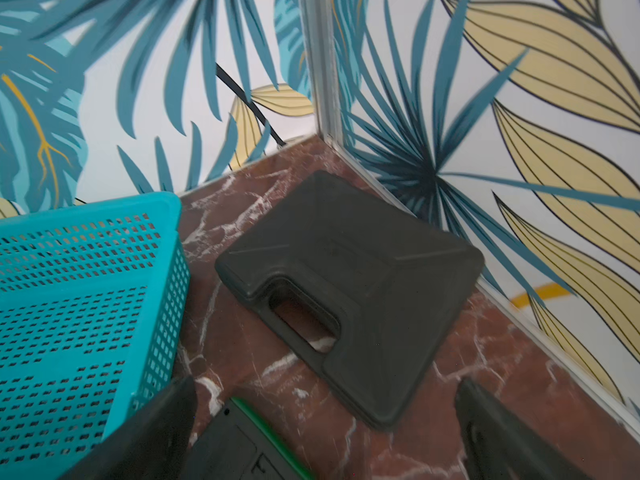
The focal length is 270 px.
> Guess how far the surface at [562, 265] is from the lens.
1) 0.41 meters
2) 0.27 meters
2) 0.27 meters
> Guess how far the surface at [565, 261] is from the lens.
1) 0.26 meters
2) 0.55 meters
1) 0.26 meters
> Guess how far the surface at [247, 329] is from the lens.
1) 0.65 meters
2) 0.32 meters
2) 0.32 meters
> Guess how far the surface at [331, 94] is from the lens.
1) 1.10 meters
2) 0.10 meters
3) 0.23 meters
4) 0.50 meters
4) 0.50 meters
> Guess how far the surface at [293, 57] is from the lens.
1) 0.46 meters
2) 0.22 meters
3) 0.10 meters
1) 0.46 meters
